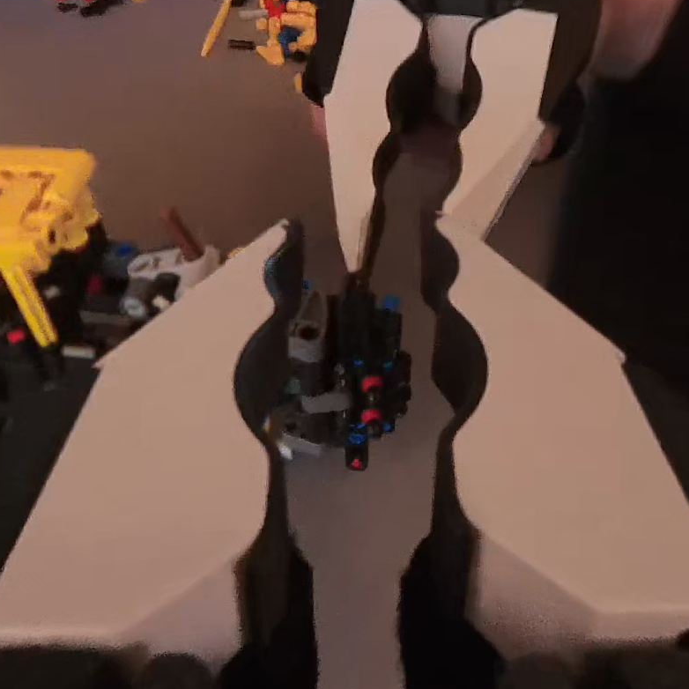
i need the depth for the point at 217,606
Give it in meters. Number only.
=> 0.070
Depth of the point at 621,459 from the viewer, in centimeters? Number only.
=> 8.0
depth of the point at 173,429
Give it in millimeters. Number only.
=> 86
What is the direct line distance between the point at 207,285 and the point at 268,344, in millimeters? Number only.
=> 17
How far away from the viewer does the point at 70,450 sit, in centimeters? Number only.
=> 8.4
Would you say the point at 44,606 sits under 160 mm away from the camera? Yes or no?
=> Yes
